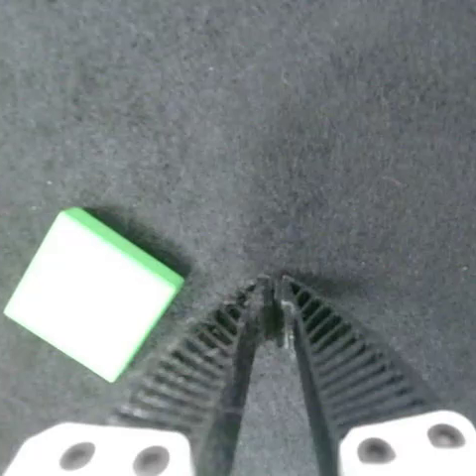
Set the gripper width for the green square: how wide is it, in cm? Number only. 3.5
